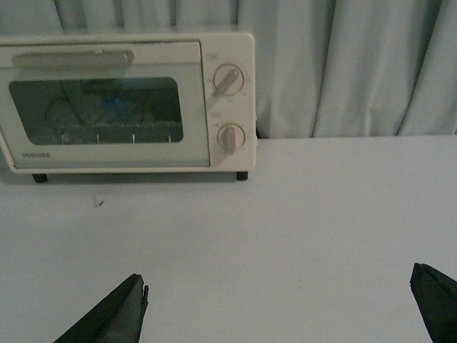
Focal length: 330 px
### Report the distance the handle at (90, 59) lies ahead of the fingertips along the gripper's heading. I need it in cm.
The fingertips would draw even with the handle at (90, 59) after a forward move of 38.4 centimetres.

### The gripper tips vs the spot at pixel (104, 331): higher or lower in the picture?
The gripper tips are higher in the picture.

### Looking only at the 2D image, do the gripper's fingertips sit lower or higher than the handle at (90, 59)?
The gripper's fingertips are lower in the 2D image.

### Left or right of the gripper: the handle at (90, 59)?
From the hand's current position, the handle at (90, 59) is to the left.

